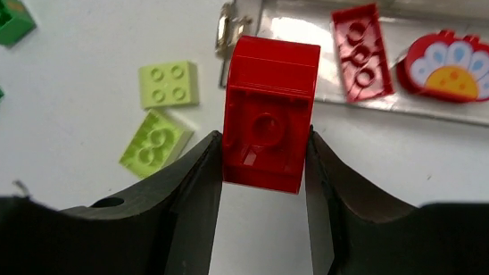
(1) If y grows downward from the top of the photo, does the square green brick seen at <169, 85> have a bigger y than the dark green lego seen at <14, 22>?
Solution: Yes
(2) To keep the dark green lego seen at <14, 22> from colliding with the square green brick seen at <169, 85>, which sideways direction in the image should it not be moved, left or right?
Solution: Right
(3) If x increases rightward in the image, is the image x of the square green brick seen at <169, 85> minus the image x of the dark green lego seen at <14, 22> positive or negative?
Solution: Positive
